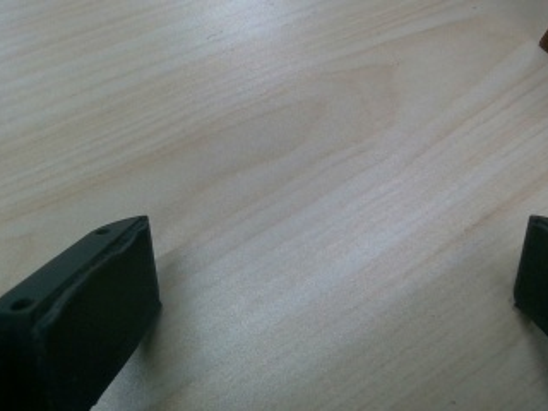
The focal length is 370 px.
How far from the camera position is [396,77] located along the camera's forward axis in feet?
0.42

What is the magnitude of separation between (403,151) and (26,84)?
0.13m

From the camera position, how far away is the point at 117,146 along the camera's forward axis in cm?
12.4

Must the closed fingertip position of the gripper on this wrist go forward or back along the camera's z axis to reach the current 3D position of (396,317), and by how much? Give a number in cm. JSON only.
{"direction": "back", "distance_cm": 1.9}

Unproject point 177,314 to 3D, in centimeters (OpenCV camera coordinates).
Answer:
(-2.5, 2.8, 9.8)

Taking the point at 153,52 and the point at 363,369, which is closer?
the point at 363,369

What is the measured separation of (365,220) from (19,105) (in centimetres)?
12.4

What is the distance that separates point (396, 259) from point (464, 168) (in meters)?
0.04

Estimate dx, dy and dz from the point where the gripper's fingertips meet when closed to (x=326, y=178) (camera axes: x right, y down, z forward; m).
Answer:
(-0.001, -0.016, 0.000)

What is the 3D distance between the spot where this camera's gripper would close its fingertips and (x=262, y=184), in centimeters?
2.5

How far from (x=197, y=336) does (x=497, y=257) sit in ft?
0.27

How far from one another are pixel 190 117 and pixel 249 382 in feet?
0.28

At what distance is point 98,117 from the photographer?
13.0cm

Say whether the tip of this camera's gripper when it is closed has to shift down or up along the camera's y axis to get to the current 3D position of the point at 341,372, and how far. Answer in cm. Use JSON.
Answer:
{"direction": "down", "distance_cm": 3.3}

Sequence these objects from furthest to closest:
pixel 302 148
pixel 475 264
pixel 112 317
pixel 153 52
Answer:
pixel 153 52 > pixel 302 148 > pixel 475 264 > pixel 112 317

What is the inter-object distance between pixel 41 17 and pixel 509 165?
18.4 centimetres

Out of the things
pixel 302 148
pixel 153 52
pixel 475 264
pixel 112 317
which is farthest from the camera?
pixel 153 52

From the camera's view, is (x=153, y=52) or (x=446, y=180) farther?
(x=153, y=52)

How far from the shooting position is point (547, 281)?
0.07m

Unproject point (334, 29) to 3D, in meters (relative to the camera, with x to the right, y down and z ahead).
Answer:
(0.024, -0.068, 0.143)

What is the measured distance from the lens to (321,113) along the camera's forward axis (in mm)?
124

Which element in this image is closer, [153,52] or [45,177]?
[45,177]

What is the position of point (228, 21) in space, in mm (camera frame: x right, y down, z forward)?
(-18, -73, 148)

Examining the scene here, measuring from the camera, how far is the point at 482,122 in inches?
4.67

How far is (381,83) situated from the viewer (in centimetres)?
12.9

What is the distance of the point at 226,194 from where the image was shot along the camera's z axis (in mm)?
113

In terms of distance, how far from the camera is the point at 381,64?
133mm
